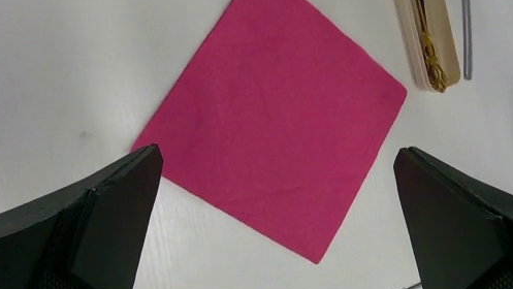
(1) Which way should the gold utensil near [426, 32] slide to reach the nearer side edge of the photo, right or left?
Solution: right
(2) To put the strip near [467, 32] dead centre, is aiming the camera a bit more to the left the correct fix?
Solution: no
